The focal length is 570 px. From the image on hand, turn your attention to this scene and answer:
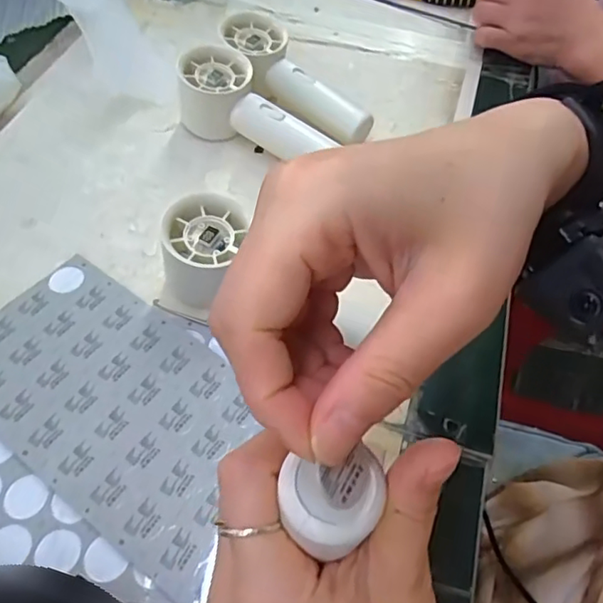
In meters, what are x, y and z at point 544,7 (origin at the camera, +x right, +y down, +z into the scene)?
(0.222, -0.268, 0.504)

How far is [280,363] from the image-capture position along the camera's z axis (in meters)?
0.15

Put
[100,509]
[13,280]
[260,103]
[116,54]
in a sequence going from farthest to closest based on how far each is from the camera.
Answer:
1. [116,54]
2. [260,103]
3. [13,280]
4. [100,509]

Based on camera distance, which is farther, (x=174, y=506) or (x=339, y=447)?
(x=174, y=506)

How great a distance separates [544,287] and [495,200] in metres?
0.07

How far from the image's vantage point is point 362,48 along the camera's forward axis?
54.9 centimetres

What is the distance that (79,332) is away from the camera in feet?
1.18

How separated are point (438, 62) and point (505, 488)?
15.23 inches

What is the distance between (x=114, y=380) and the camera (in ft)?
1.12

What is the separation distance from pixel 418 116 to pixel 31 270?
0.34 metres

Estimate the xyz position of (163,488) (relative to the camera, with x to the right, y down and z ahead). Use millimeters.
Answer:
(-74, 99, 313)

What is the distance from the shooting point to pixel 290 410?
15.1 cm

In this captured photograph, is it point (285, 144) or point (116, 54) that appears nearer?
point (285, 144)

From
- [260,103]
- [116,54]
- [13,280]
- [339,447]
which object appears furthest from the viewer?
[116,54]

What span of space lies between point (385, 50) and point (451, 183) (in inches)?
17.86

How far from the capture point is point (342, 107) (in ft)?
1.49

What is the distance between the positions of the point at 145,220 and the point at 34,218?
76 mm

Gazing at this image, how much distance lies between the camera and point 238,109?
0.43 metres

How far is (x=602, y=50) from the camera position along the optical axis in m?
0.50

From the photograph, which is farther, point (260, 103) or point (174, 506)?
point (260, 103)

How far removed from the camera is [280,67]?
45.9 cm

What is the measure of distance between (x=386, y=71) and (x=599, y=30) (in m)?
0.19

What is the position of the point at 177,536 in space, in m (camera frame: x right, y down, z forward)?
(-0.063, 0.120, 0.300)
